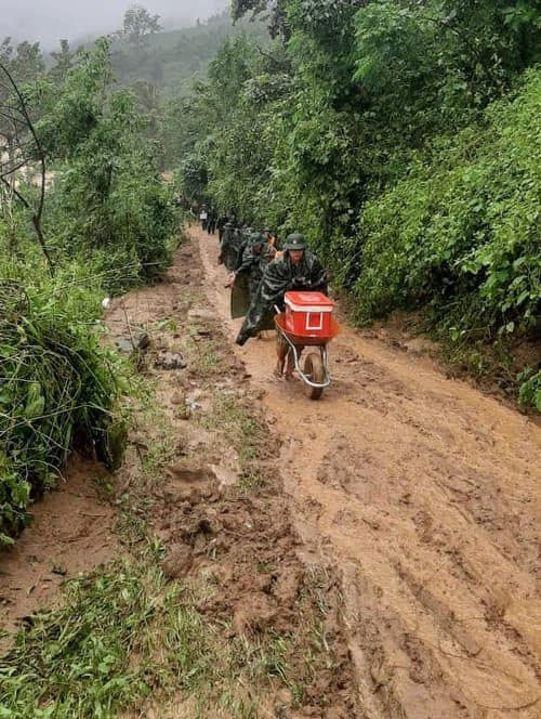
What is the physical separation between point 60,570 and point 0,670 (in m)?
0.76

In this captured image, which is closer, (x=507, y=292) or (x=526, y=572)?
(x=526, y=572)

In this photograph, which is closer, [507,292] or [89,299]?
[89,299]

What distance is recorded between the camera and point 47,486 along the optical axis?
146 inches

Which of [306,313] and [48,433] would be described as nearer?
[48,433]

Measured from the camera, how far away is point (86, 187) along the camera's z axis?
45.9 feet

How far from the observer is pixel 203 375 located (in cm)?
711

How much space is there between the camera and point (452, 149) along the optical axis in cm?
804

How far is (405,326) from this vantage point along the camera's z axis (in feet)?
27.1

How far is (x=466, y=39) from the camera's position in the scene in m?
9.01

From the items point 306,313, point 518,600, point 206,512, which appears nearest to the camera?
point 518,600

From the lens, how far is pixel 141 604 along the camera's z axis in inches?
120

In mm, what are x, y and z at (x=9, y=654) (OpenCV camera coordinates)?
(-1201, 1355, 2615)

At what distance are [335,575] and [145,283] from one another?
1179cm

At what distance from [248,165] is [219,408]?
53.6ft

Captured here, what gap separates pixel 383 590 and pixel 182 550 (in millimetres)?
1230

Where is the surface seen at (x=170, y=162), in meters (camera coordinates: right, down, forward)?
(-9.21, -18.08, 52.38)

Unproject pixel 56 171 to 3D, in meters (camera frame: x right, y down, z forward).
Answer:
(-5.78, -5.08, 15.40)

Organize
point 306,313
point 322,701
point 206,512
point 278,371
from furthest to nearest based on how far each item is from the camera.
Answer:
point 278,371 → point 306,313 → point 206,512 → point 322,701

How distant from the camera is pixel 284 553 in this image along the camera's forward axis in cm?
358

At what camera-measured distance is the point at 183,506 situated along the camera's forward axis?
13.2ft

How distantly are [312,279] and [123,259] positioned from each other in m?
8.26

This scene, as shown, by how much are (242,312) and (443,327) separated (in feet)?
12.6
